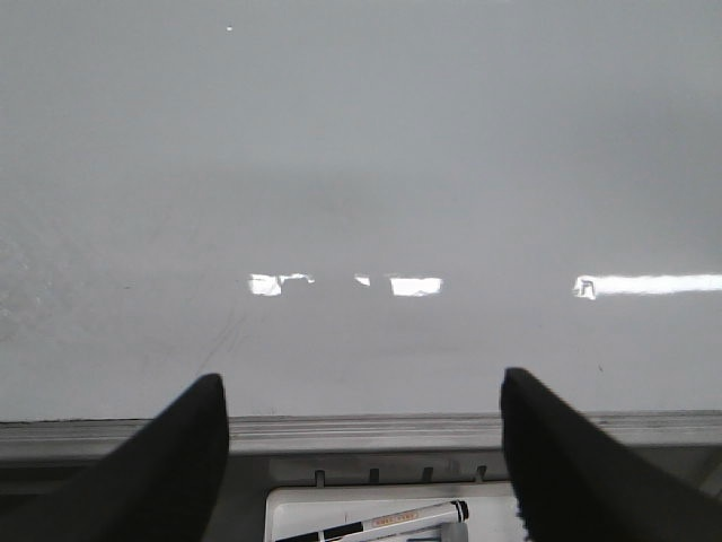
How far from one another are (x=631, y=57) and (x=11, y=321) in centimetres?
35.5

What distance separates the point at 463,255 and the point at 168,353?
164mm

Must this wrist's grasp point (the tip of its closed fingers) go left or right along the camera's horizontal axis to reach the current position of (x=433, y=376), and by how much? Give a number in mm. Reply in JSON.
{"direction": "right", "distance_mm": 36}

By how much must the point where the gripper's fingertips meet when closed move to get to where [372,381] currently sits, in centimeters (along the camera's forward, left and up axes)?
(18.0, -0.3, -3.4)

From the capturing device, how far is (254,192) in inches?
11.42

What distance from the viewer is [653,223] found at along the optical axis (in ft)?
1.002

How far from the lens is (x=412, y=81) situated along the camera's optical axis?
294 millimetres

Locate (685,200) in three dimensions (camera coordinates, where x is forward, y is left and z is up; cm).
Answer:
(30.7, -17.6, 3.2)

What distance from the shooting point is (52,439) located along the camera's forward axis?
286mm

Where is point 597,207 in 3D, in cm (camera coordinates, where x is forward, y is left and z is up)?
(30.3, -12.6, 2.8)

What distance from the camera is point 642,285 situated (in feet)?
1.002

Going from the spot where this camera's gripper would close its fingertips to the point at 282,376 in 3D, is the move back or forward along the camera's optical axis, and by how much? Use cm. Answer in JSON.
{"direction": "forward", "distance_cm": 17.7}

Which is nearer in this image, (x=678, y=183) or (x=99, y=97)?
(x=99, y=97)

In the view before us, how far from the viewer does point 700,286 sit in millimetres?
308

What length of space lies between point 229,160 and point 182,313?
8.3 cm

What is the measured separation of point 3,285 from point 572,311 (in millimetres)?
299

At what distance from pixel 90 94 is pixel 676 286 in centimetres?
32.7

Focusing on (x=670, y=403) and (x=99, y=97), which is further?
(x=670, y=403)

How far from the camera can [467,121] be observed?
297 millimetres

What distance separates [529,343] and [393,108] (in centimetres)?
14.7

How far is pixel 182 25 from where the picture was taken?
0.284 meters

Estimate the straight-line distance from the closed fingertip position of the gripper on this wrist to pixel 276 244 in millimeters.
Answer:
185

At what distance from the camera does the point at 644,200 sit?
1.000ft

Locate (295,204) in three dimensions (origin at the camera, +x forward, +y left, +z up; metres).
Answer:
(0.292, 0.037, 0.029)
